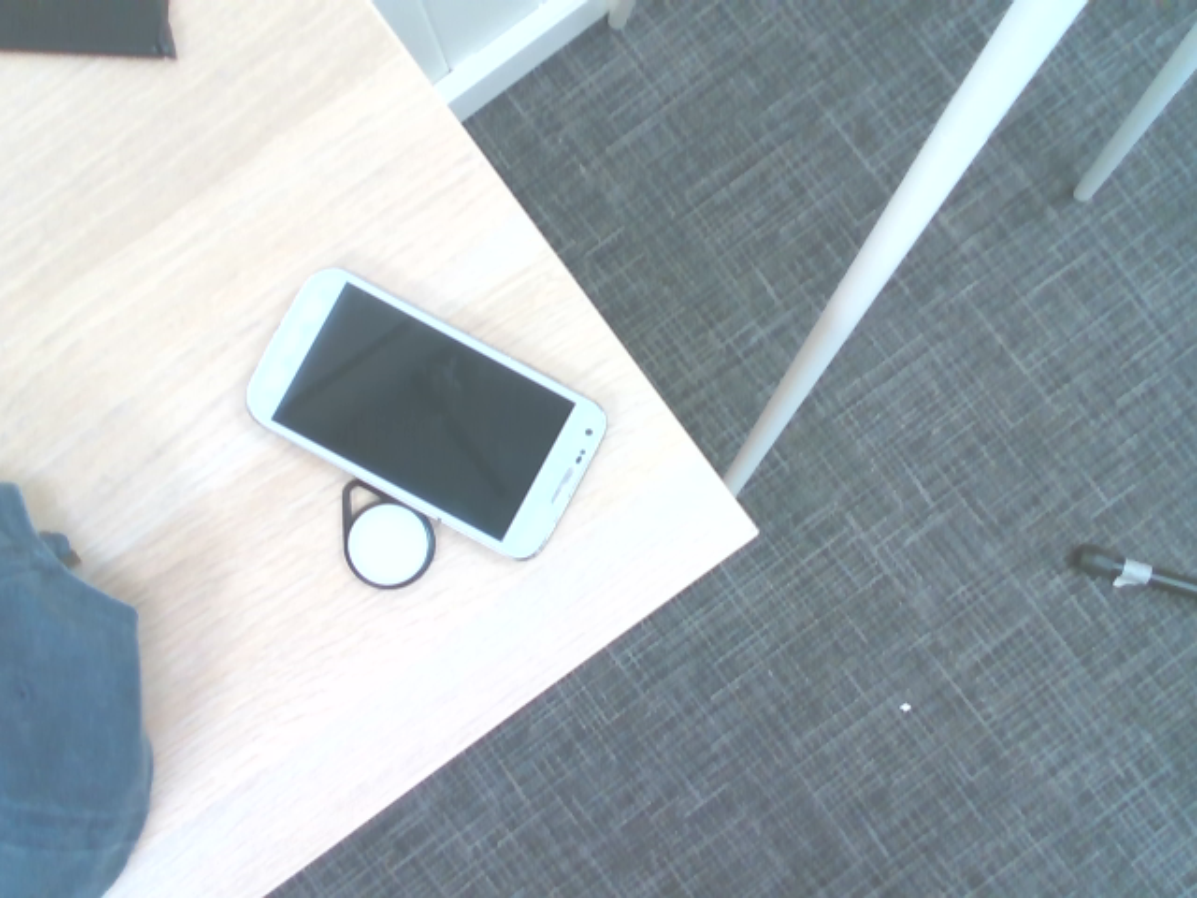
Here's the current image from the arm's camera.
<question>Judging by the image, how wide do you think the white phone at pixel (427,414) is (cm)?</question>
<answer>6.8 centimetres</answer>
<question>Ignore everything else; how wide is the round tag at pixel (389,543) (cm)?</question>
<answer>3.7 centimetres</answer>
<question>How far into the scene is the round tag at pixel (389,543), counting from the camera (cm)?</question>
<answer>44.1 centimetres</answer>
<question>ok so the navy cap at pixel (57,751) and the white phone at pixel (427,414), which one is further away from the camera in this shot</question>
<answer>the white phone</answer>
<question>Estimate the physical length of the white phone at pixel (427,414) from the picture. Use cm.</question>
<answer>13.0 centimetres</answer>
